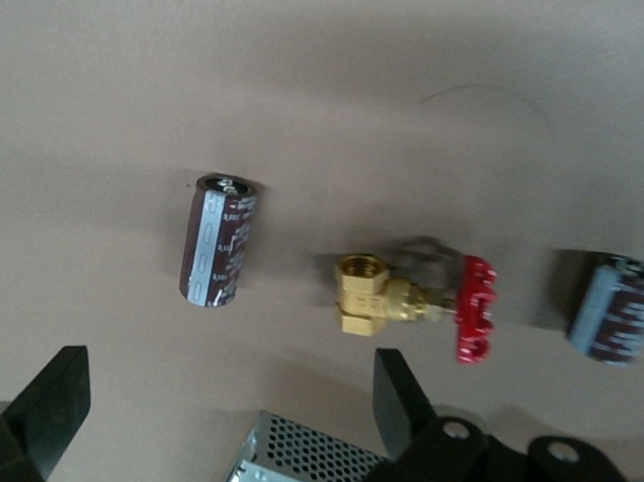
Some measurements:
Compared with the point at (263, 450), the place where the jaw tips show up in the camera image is higher.
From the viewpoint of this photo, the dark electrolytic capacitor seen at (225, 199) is 8.7 in away.
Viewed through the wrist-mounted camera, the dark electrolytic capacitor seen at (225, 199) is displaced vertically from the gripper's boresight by 2.1 in up.
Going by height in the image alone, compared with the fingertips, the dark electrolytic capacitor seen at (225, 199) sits higher.
